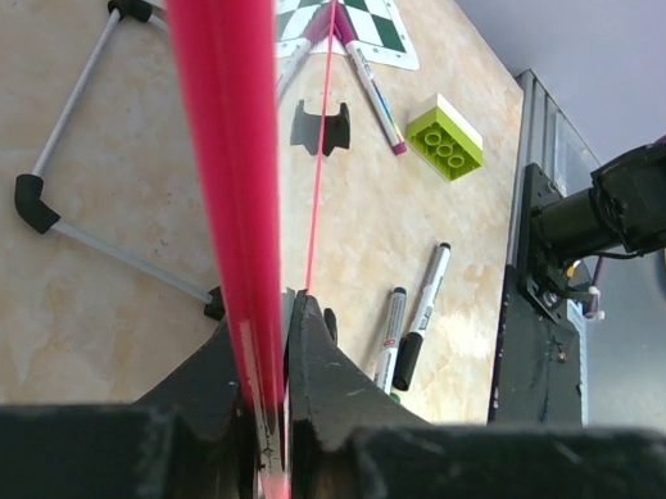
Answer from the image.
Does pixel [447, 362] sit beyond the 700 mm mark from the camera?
no

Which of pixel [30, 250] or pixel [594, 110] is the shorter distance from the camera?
pixel [30, 250]

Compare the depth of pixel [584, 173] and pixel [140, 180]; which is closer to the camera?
pixel [140, 180]

